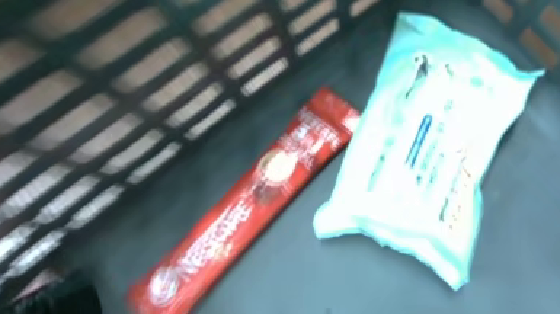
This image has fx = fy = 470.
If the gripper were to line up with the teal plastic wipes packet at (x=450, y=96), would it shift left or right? right
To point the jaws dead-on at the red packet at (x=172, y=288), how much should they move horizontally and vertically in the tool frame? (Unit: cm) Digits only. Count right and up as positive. (-9.2, -11.4)
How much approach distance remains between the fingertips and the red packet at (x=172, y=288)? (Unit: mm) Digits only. 116
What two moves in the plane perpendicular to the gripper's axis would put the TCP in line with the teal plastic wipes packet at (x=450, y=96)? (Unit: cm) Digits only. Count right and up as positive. (5.6, -2.4)
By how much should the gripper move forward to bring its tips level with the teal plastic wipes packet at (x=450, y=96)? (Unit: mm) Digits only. 165
